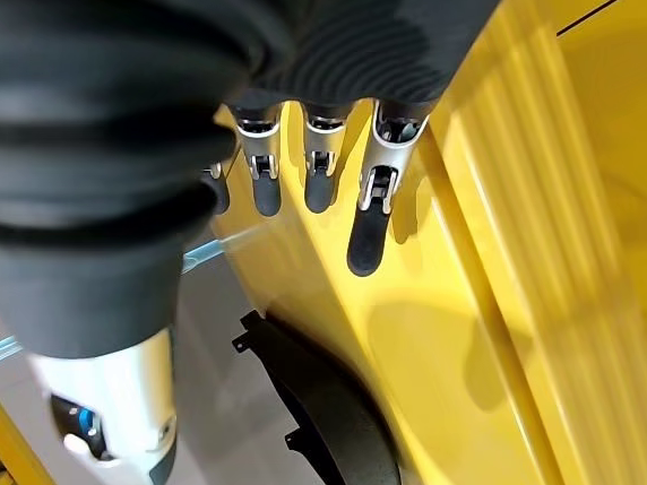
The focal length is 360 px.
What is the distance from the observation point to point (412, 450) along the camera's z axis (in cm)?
22.5

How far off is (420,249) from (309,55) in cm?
8.4

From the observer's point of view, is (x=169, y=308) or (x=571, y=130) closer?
(x=169, y=308)

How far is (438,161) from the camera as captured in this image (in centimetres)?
11.7

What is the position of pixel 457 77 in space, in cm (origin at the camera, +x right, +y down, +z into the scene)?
(3.6, -4.5, 10.4)

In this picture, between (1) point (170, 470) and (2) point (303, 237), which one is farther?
(2) point (303, 237)

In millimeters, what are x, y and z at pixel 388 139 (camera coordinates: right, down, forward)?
(18, -29, 106)

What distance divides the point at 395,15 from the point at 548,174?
73 mm

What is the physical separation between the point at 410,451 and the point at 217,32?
0.252 meters

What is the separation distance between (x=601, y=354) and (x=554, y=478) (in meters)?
0.051

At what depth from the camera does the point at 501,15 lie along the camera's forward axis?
10.5 cm

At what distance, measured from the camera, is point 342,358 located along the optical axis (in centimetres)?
26.1

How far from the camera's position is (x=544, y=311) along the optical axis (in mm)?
113

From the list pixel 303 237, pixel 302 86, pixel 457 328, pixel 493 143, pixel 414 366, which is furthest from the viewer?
pixel 303 237

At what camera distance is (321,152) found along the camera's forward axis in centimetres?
14.0

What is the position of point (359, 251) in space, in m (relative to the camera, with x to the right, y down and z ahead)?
(0.013, 0.003, 0.129)

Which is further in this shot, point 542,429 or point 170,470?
point 542,429

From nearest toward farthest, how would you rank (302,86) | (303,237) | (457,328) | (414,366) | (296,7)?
(296,7), (302,86), (457,328), (414,366), (303,237)

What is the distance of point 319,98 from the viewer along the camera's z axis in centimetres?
8.5

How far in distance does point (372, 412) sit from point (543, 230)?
0.622 feet

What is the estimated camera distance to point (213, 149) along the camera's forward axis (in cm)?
5.7

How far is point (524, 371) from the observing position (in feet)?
0.408

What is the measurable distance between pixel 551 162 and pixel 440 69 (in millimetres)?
53
